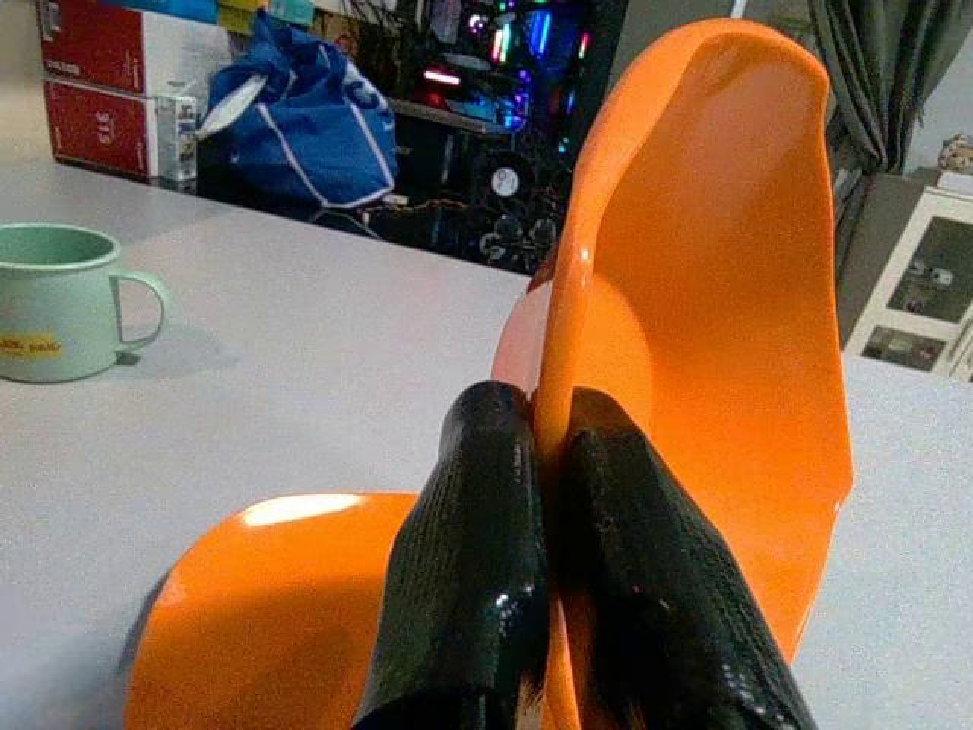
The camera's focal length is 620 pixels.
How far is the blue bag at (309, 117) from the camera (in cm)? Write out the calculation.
Real size ≈ 22.2 cm
Edge pixels: (273, 194), (341, 51)
Size in pixels = √((341 - 273)² + (194 - 51)²) = 158 px
Depth = focal length × real size / size in pixels = 620 × 22.2 / 158 = 87.1 cm
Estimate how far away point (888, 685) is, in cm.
27.4
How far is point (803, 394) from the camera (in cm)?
19.2
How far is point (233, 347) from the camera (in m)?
0.44
